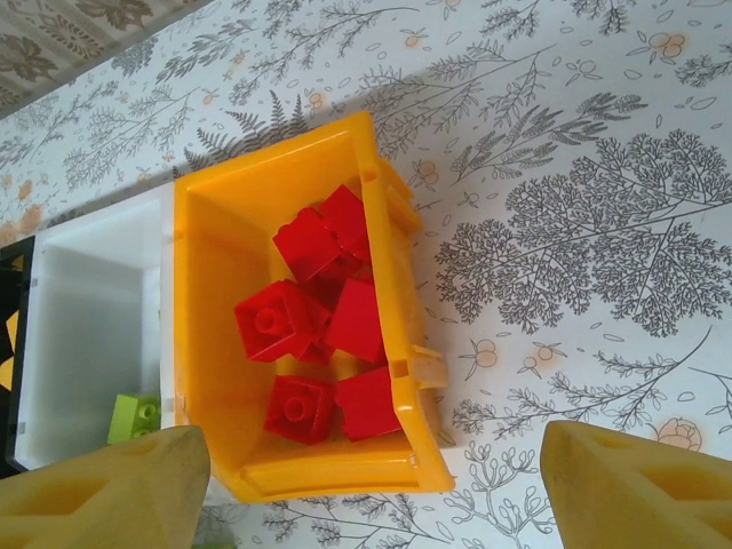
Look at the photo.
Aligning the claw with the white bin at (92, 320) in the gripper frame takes 19.2 cm left and 8.7 cm down.
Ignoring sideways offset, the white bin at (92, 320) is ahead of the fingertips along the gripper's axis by 19.6 cm.
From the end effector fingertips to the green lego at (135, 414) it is 25.2 cm.
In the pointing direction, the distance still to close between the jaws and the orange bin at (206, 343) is 12.8 cm.
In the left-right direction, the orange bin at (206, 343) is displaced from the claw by 8.6 cm left.
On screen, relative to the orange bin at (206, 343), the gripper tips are lower.
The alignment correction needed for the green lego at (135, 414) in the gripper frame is 15.1 cm left and 13.1 cm down.
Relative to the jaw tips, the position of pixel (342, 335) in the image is higher.
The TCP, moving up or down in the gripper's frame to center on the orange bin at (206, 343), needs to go 6.0 cm down.
